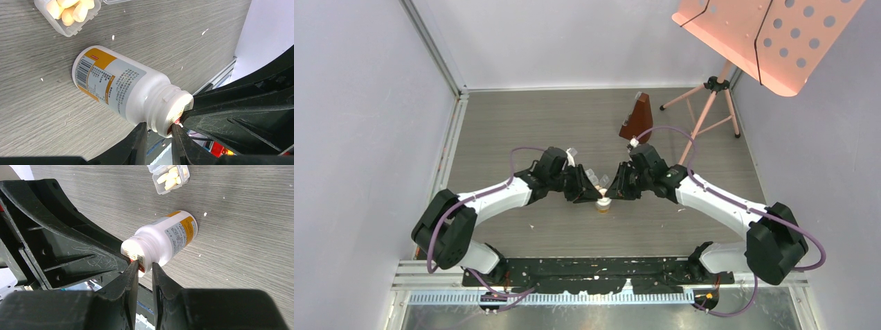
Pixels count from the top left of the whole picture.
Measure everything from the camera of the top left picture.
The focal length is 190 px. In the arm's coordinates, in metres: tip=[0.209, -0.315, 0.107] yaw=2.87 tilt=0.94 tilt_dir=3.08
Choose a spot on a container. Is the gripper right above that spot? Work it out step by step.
Container: at (64, 23)
Where the gripper would land: (82, 83)
Offset right in the image ≈ -0.007 m
Offset up in the image ≈ 0.065 m
Image right, in the arm's axes = (cos(yaw), sin(yaw)) = (cos(2.87), sin(2.87)) = (-0.963, 0.268)
Image up, in the arm's axes = (-sin(yaw), cos(yaw)) = (-0.268, -0.963)
Move = offset right · image right + offset up · image up = -0.007 · (-0.963, 0.268) + 0.065 · (-0.268, -0.963) = (-0.011, -0.064) m
Target = tip + move = (0.209, -0.315) + (-0.011, -0.064) = (0.198, -0.379) m
Distance to move = √((-0.011)² + (-0.064)²) = 0.065 m
Lined up (within 0.02 m)? 0.065 ≥ 0.02, so no
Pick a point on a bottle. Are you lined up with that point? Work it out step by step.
Bottle: at (119, 88)
Where the gripper would land: (82, 83)
Offset right in the image ≈ -0.004 m
Offset up in the image ≈ 0.024 m, after correcting for the viewing angle (in raw pixels, the point is below the landing spot)
Image right, in the arm's axes = (cos(yaw), sin(yaw)) = (cos(2.87), sin(2.87)) = (-0.963, 0.268)
Image up, in the arm's axes = (-sin(yaw), cos(yaw)) = (-0.268, -0.963)
Move = offset right · image right + offset up · image up = -0.004 · (-0.963, 0.268) + 0.024 · (-0.268, -0.963) = (-0.003, -0.024) m
Target = tip + move = (0.209, -0.315) + (-0.003, -0.024) = (0.206, -0.339) m
Distance to move = √((-0.003)² + (-0.024)²) = 0.024 m
Lined up (within 0.02 m)? 0.024 ≥ 0.02, so no
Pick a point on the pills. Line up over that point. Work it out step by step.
Pills: at (68, 4)
Where the gripper would land: (82, 83)
Offset right in the image ≈ -0.001 m
Offset up in the image ≈ 0.078 m
Image right, in the arm's axes = (cos(yaw), sin(yaw)) = (cos(2.87), sin(2.87)) = (-0.963, 0.268)
Image up, in the arm's axes = (-sin(yaw), cos(yaw)) = (-0.268, -0.963)
Move = offset right · image right + offset up · image up = -0.001 · (-0.963, 0.268) + 0.078 · (-0.268, -0.963) = (-0.020, -0.075) m
Target = tip + move = (0.209, -0.315) + (-0.020, -0.075) = (0.189, -0.390) m
Distance to move = √((-0.020)² + (-0.075)²) = 0.078 m
Lined up already (within 0.02 m)? 0.078 ≥ 0.02, so no
